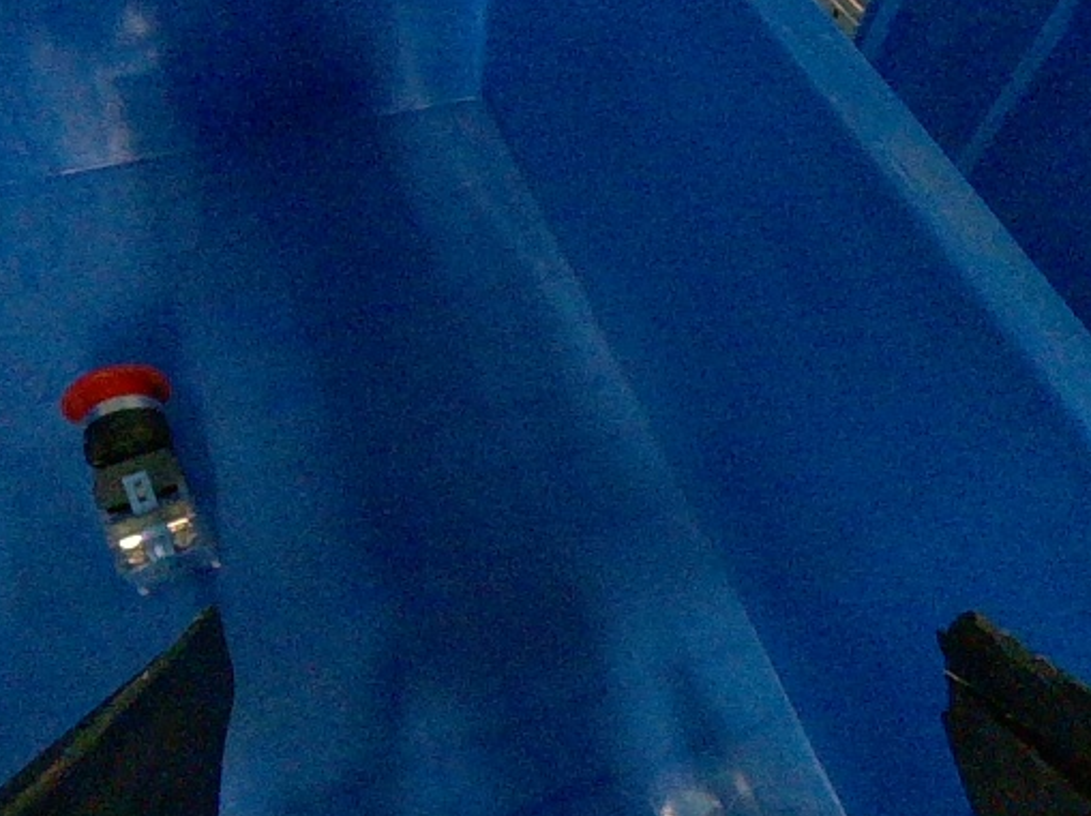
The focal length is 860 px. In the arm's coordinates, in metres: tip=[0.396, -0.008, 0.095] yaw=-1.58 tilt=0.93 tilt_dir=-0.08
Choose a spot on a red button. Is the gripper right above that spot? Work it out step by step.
Red button: at (133, 470)
Going straight down, the gripper lands at: (482, 770)
Gap right in the picture ≈ -0.122 m
Gap up in the picture ≈ 0.101 m
Picture right, in the arm's axes = (cos(yaw), sin(yaw)) = (cos(-1.58), sin(-1.58)) = (-0.009, -1.000)
Picture up, in the arm's axes = (-sin(yaw), cos(yaw)) = (1.000, -0.009)
Move = gap right · picture right + gap up · picture up = -0.122 · (-0.009, -1.000) + 0.101 · (1.000, -0.009) = (0.102, 0.121) m
New position = tip + move = (0.396, -0.008) + (0.102, 0.121) = (0.498, 0.113) m
Length of the move = √(0.102² + 0.121²) = 0.158 m
Lined up (within 0.02 m)? 0.158 ≥ 0.02, so no
